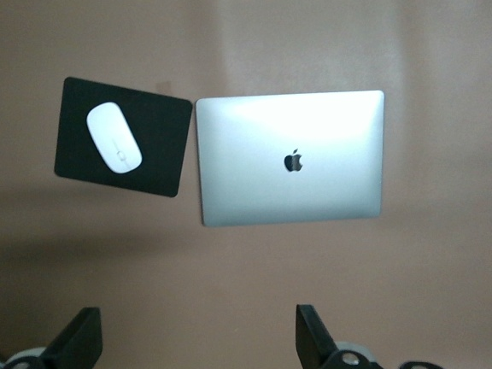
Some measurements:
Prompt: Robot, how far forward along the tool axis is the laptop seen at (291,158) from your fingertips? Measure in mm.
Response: Around 388 mm

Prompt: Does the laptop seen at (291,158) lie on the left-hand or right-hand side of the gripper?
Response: Right

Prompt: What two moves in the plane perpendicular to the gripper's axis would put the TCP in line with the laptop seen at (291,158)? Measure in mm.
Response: Right 125 mm, up 77 mm

